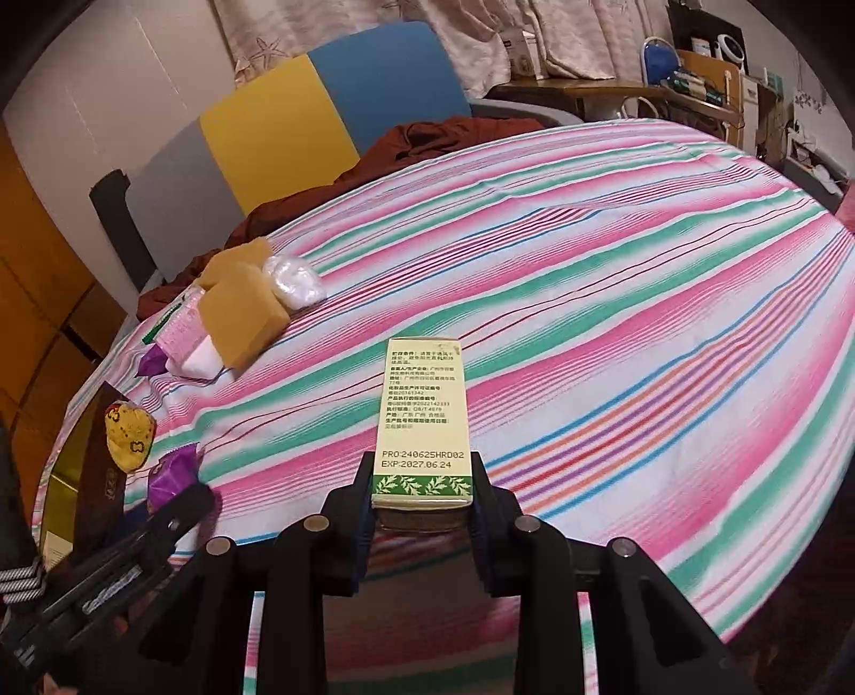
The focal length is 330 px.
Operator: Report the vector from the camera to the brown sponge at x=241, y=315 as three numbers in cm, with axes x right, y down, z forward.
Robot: (-13.0, -4.1, 21.2)
